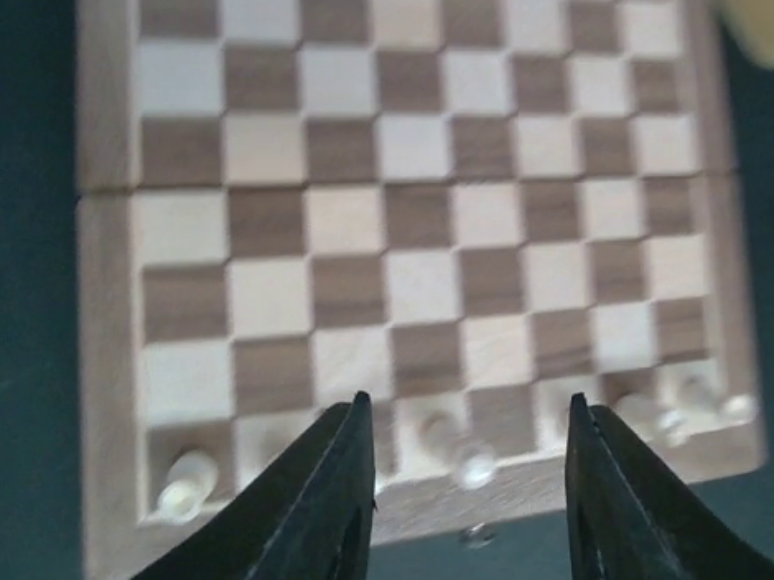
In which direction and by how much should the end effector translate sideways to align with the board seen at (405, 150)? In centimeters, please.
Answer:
3.0cm to the left
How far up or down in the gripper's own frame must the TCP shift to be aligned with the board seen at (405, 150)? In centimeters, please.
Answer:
2.3cm down
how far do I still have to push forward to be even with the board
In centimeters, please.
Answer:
18.7cm
